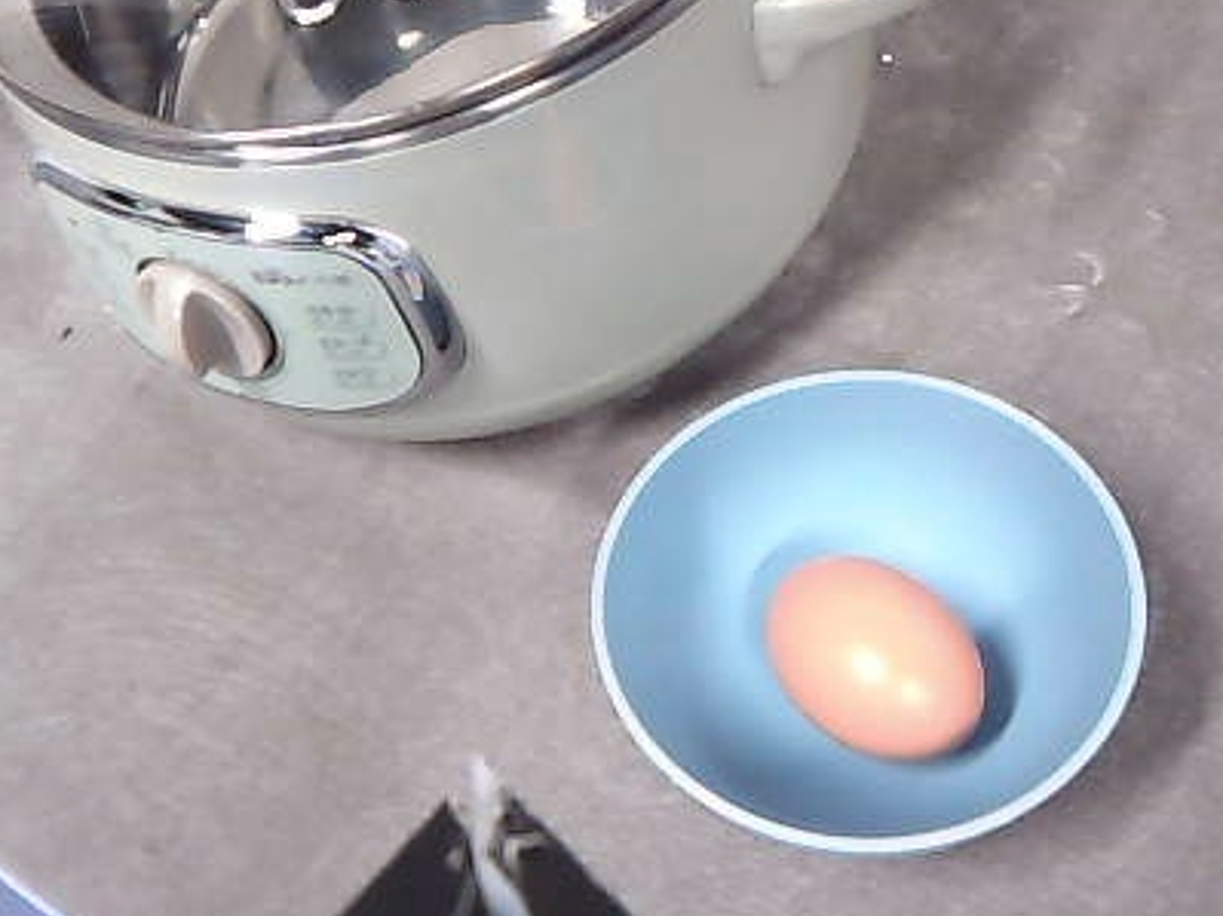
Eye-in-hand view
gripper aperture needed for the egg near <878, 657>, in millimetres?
I'd put it at 57 mm.

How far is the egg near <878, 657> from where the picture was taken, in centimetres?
It's roughly 32 cm from the lens.

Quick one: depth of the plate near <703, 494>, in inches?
It's about 14 in away.

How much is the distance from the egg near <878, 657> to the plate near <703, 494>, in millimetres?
Around 61 mm, point to point.

